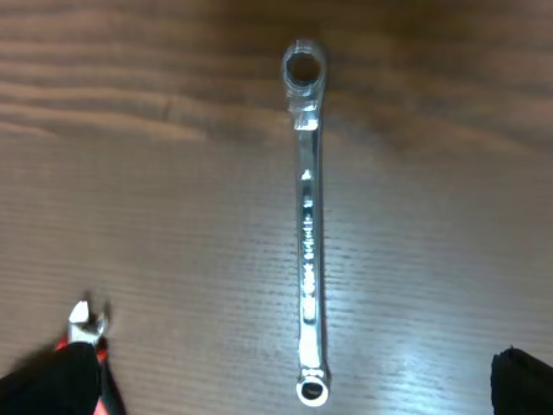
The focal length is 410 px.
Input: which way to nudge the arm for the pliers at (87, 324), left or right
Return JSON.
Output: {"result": "left"}
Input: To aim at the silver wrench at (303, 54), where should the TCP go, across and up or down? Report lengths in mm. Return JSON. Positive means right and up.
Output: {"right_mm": 3, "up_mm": 62}
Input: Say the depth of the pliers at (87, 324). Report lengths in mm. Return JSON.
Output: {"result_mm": 212}
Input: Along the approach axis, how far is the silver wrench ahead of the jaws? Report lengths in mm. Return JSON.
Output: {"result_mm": 106}
